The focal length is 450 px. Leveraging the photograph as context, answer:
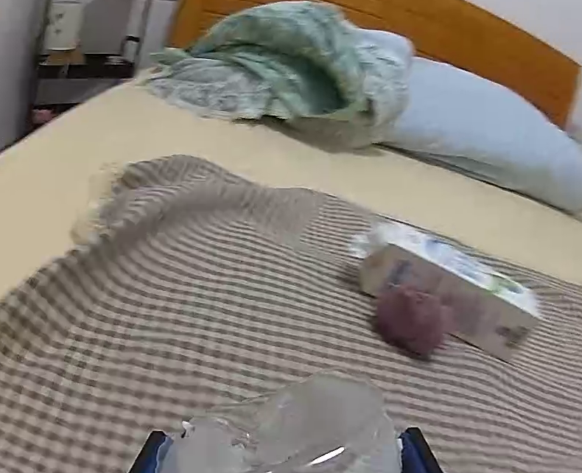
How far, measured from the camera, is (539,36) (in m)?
1.724

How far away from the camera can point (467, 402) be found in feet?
1.254

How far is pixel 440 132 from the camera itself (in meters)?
1.196

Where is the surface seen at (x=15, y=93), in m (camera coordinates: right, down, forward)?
(-1.049, -0.608, 1.478)

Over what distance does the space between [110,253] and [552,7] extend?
7.105 feet

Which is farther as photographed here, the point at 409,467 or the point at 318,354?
the point at 318,354

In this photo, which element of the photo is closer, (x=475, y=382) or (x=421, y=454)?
(x=421, y=454)

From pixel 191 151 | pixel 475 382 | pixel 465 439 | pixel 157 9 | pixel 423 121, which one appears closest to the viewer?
pixel 465 439

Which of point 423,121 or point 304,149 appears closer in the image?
point 304,149

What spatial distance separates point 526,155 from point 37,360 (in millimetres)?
1351

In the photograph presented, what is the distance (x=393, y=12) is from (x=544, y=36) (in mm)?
750

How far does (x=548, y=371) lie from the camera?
1.608 ft

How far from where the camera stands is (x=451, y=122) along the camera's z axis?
1.204 meters

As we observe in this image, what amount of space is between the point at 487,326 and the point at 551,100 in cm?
181.7

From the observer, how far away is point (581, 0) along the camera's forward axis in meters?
1.618

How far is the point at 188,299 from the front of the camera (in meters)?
0.396

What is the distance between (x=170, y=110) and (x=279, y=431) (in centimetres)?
95.7

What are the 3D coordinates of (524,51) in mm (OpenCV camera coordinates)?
(1009, -868, 1711)

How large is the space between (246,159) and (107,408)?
0.598m

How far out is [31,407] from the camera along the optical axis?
256mm

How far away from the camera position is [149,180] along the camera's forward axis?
1.754 feet

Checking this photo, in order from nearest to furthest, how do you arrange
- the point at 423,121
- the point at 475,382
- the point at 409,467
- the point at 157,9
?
the point at 409,467, the point at 475,382, the point at 423,121, the point at 157,9

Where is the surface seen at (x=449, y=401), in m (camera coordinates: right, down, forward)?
(0.145, 0.145, 0.376)
